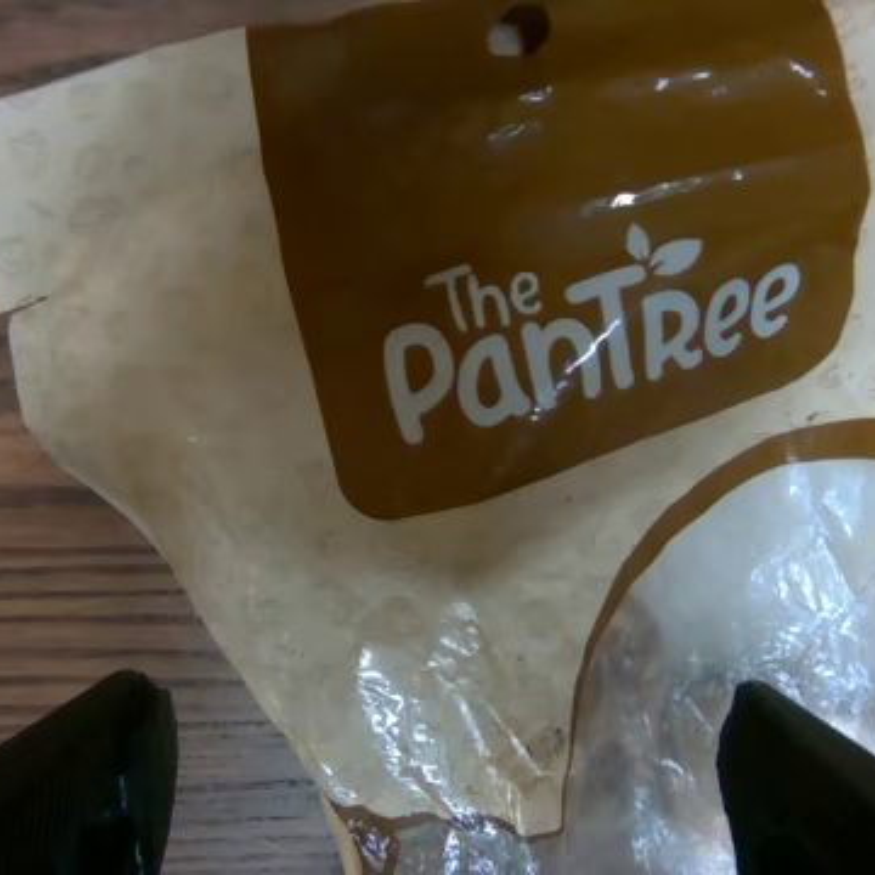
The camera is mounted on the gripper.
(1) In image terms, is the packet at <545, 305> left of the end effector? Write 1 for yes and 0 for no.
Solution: 0
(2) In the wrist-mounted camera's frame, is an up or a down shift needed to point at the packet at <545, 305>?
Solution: up
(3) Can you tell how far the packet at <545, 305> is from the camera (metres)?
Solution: 0.091 m
